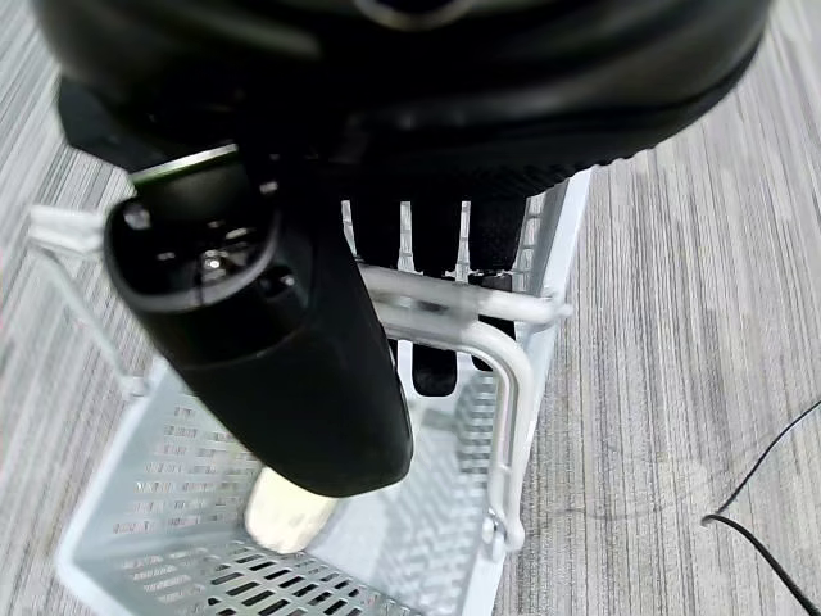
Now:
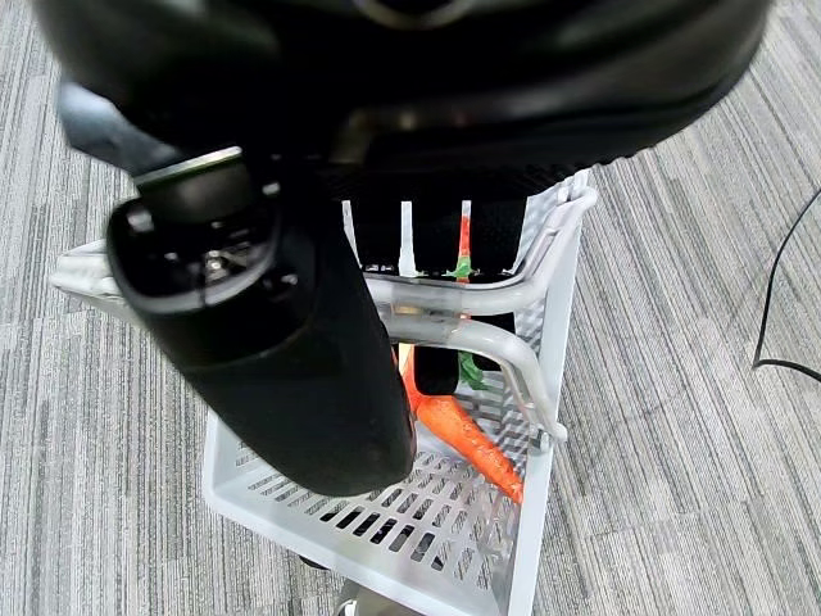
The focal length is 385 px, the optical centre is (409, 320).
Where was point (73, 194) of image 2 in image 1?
hidden
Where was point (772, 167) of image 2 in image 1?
[814, 325]
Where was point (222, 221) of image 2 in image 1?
on the gripper
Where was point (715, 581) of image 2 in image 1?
out of view
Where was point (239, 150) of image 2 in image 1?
on the gripper
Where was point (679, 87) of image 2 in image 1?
on the gripper
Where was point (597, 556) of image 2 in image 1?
out of view
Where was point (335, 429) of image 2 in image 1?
on the gripper
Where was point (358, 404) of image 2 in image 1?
on the gripper
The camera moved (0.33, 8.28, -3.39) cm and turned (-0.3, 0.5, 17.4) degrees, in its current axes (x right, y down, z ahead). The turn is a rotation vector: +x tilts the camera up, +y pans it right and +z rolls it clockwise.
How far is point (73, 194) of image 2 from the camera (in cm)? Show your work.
Match in image 1: hidden, so can't triangulate
Depth ≈ 78.7 cm
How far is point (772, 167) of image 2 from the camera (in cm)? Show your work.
Match in image 1: (814, 325)
Lens distortion: small
Corrected for the turn = (814, 325) rotated by (0.3, -0.5, -17.4) degrees = (790, 203)
Disparity in y = 203 − 167 = 36 px
Pixels from centre = 203 − 320 = -117 px
Depth = (focal length × move down − pixels from centre × move ahead) / disparity = (385 × 8.28 − (-117) × (-3.39)) / 36 = (3187.8 − 396.63) / 36 = 2791.17 / 36 = 77.5 cm
